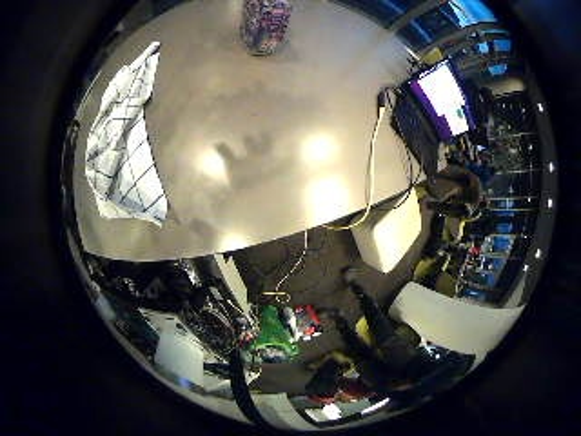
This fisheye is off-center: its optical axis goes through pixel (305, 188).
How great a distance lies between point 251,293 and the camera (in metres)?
0.76

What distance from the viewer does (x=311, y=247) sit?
3.194 ft

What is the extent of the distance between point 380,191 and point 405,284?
238.1 centimetres

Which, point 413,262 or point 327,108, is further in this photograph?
point 413,262

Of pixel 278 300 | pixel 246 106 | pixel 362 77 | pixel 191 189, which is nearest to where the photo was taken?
pixel 191 189

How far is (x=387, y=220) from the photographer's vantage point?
2.609ft

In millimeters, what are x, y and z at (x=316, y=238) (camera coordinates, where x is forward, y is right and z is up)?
(994, 60, -433)

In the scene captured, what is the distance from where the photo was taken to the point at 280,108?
23.2cm

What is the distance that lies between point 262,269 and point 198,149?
916 mm

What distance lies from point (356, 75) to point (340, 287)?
1518mm

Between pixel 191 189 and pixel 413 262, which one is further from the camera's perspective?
pixel 413 262

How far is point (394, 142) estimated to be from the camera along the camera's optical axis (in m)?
0.35

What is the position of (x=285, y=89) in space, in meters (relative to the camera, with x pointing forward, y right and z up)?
(0.237, -0.046, 0.182)

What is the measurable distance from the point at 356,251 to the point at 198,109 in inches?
54.45

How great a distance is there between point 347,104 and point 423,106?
1.392 ft

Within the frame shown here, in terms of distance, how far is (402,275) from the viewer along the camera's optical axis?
4.722 feet

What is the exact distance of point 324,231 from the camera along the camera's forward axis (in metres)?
1.02

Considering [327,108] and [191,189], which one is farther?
[327,108]

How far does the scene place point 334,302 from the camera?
3.439 ft

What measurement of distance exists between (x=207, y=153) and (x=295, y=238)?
847 mm

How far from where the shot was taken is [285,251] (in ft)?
2.88

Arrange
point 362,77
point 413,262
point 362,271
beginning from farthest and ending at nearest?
1. point 413,262
2. point 362,271
3. point 362,77

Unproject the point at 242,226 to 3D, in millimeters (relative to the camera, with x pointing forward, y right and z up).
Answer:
(200, -107, -71)
